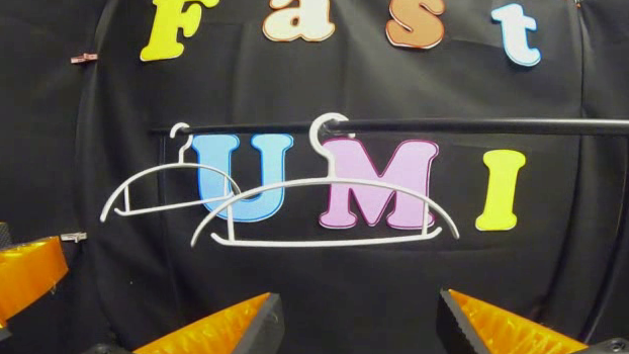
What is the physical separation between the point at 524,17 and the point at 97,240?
172.1 centimetres

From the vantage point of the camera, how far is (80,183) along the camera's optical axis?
0.897m

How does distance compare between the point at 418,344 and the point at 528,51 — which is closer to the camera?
the point at 528,51

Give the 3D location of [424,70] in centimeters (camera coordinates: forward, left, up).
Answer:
(86.9, -32.1, 35.8)

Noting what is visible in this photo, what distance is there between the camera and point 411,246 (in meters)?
0.933

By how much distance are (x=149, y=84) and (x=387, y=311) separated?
112.0 centimetres

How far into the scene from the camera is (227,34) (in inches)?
34.97

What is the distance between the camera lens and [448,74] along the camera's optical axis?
2.838ft

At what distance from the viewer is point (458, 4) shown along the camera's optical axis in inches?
32.80

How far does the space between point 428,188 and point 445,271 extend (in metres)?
0.322

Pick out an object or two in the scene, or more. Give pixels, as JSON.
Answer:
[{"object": "black upright post", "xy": [620, 228]}]

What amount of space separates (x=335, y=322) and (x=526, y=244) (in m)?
0.717

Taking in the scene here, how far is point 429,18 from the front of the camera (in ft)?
2.773

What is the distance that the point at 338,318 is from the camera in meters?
0.974

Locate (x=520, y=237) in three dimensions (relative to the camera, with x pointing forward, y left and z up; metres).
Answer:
(0.920, -0.686, -0.247)

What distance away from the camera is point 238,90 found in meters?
0.904
